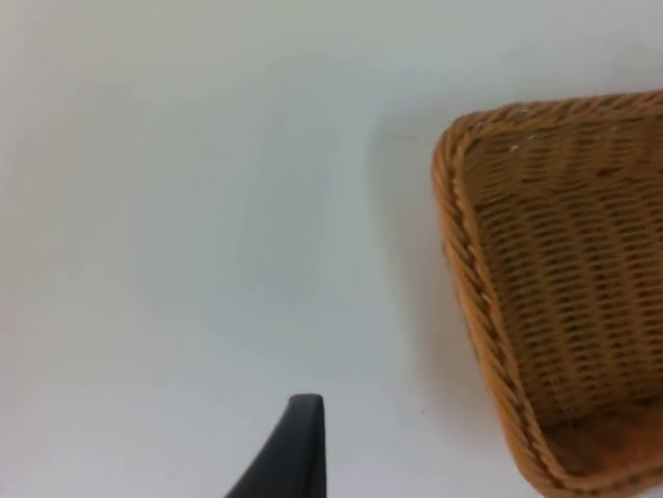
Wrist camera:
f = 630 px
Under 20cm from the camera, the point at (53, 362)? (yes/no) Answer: No
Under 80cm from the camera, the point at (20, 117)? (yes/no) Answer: Yes
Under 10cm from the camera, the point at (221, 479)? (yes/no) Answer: No
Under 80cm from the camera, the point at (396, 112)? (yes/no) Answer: Yes
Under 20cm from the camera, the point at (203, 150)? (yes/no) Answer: No
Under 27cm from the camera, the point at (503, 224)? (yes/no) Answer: No
